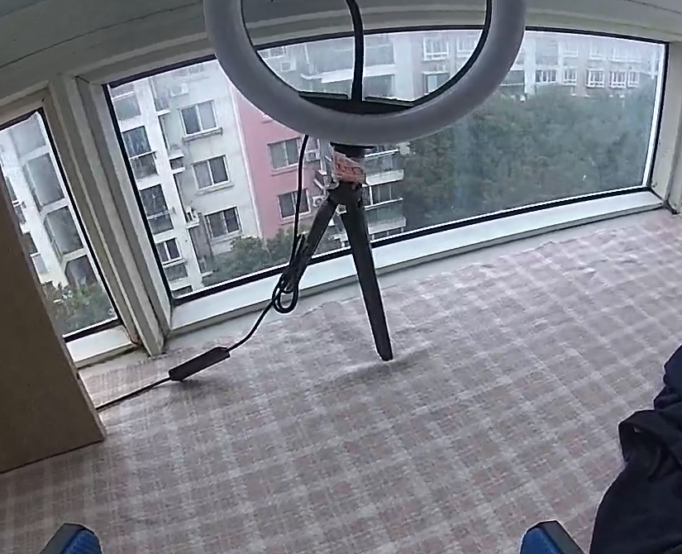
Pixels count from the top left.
- Estimate how far from the lens the spot at (394, 281) is. Give it in centimeters.
- Relative to the camera, the spot at (394, 281) sits at a depth of 64.6 centimetres.
- depth from camera for the spot at (19, 469)
Give it in centimeters.
- Along the camera's viewing axis, the spot at (19, 469) is 42.8 centimetres out.
- Give me the range from the camera to the spot at (380, 551). Give it in centimeters.
- From where the picture was taken, the spot at (380, 551) is about 35.2 centimetres away.
- Which of the spot at (611, 221) or the spot at (608, 358) is the shorter distance from the camera?
- Comparing the spot at (611, 221) and the spot at (608, 358), the smaller distance from the camera belongs to the spot at (608, 358).
- distance from the spot at (409, 338) to the spot at (394, 281) in centimeters?
- The 3D distance between the spot at (409, 338) and the spot at (394, 281) comes to 11.0 centimetres.
- How far off is the spot at (409, 338) from whoever took this picture in centimeters?
- The spot at (409, 338) sits 55.6 centimetres from the camera.
- Give me the range from the camera to the spot at (298, 326). Give it in centimeters.
- Along the camera's viewing axis, the spot at (298, 326) is 58.5 centimetres out.
